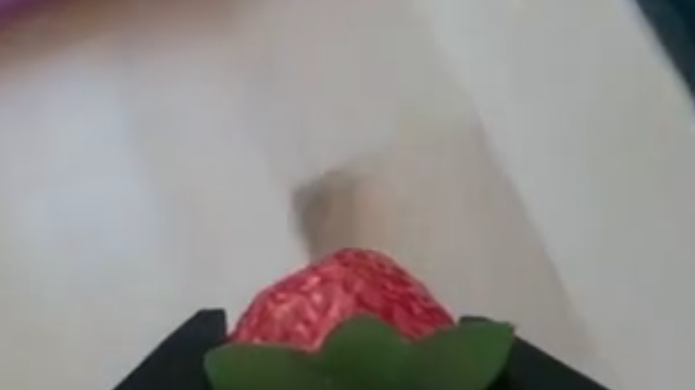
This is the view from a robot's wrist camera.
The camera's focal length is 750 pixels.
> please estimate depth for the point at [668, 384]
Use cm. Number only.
15.1
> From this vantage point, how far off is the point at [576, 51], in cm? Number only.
17.7
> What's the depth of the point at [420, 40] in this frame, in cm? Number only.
17.9
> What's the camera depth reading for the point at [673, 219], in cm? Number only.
16.3
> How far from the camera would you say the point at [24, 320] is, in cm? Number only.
15.9
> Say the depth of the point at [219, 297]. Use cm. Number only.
16.0
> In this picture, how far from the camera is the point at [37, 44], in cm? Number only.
18.2
